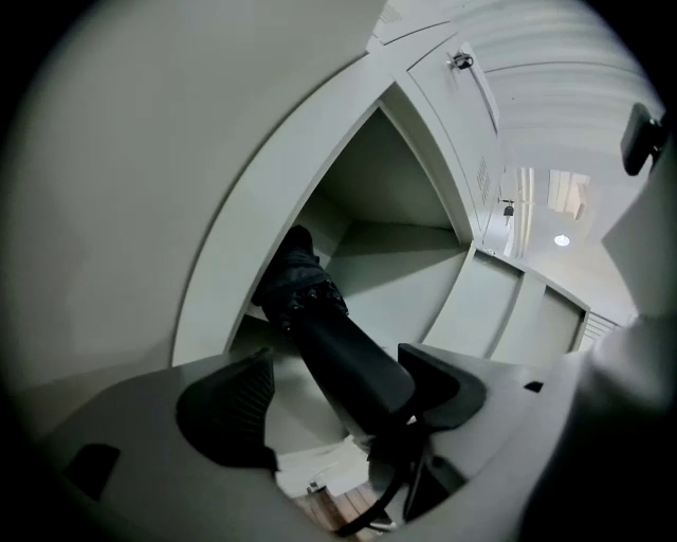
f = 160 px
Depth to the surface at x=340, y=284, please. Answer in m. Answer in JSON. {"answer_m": 0.459}
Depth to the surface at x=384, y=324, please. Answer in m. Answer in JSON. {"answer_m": 0.297}
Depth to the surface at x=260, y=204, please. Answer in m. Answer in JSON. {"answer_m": 0.069}
